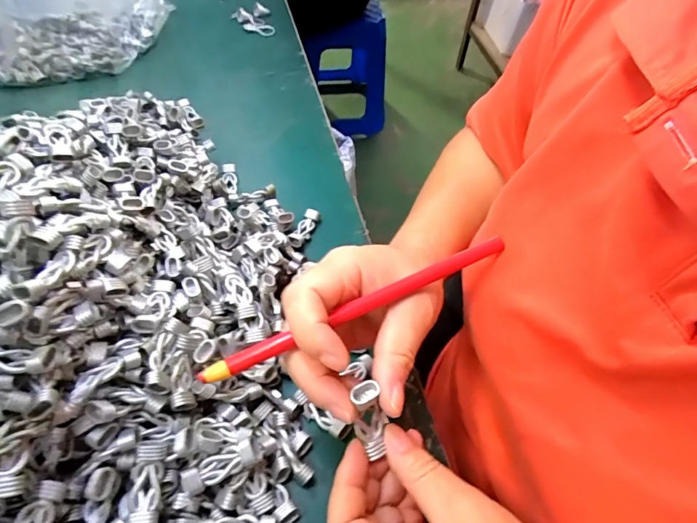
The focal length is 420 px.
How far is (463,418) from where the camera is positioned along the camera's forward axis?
0.321 meters

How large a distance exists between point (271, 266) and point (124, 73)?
0.389 meters

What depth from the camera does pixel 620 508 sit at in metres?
0.163

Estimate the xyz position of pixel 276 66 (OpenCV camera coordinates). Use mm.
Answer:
(-94, -253, 546)

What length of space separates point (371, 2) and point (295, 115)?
91.0 cm

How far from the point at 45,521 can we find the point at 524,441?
0.245 metres

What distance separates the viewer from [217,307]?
11.99 inches

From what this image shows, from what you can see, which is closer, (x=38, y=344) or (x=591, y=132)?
(x=591, y=132)

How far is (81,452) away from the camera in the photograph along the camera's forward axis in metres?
0.242

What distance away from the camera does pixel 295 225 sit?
0.394 m

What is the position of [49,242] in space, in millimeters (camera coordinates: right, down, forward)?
(-164, -10, 231)

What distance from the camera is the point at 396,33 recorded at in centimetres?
179.1

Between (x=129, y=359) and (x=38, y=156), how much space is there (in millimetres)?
162

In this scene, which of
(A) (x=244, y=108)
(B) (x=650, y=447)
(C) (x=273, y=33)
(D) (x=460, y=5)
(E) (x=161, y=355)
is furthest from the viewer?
(D) (x=460, y=5)

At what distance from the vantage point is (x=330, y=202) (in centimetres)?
41.4

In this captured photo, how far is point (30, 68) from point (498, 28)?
145.6cm

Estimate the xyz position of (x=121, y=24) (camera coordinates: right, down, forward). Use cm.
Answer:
(-28.6, -29.8, 52.9)

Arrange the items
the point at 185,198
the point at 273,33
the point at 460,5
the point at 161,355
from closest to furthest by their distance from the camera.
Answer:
1. the point at 161,355
2. the point at 185,198
3. the point at 273,33
4. the point at 460,5

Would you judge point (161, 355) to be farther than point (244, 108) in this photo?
No

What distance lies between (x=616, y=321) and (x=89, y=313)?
10.24 inches

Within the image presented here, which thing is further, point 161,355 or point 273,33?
point 273,33

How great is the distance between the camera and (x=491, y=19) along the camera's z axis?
4.873ft

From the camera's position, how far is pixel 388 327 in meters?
0.218
